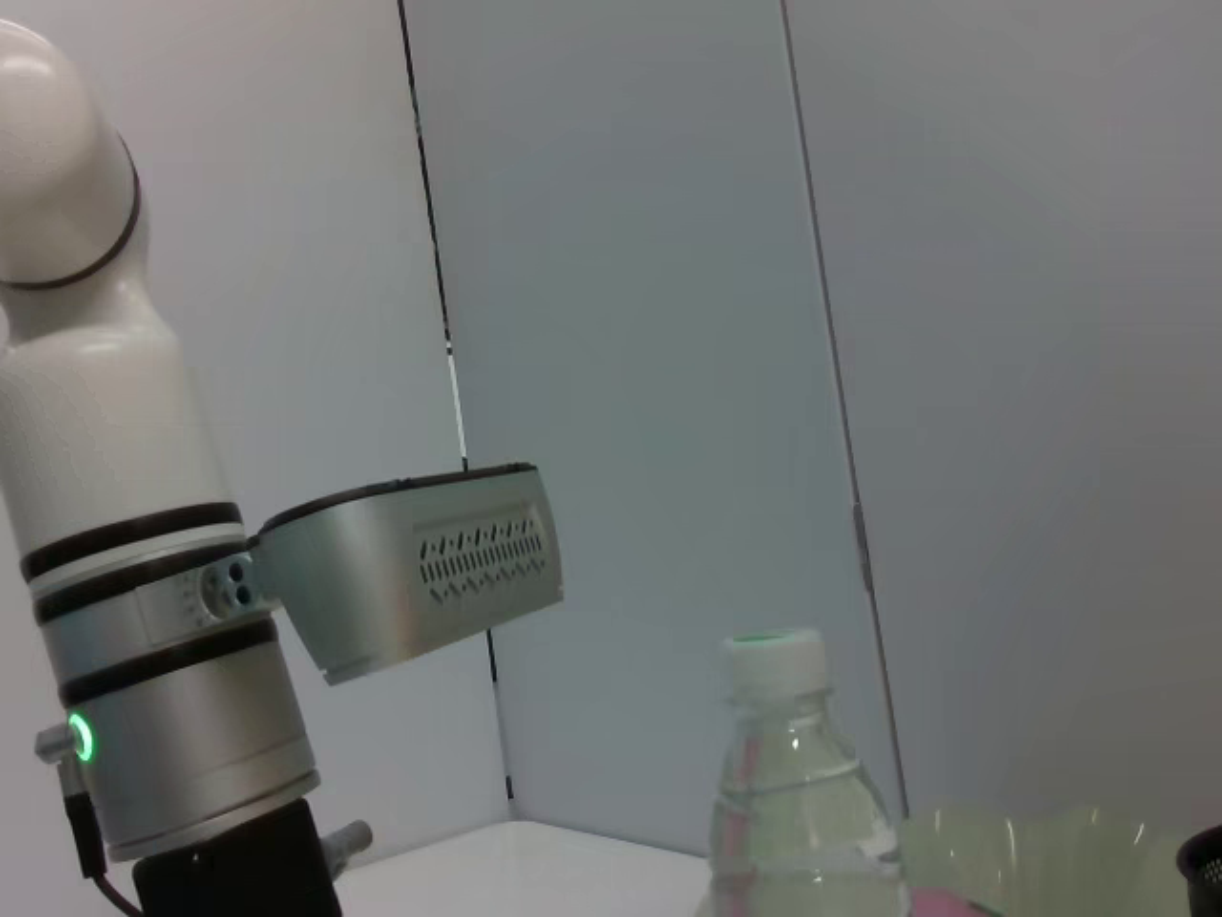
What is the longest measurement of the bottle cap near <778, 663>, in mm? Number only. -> 29
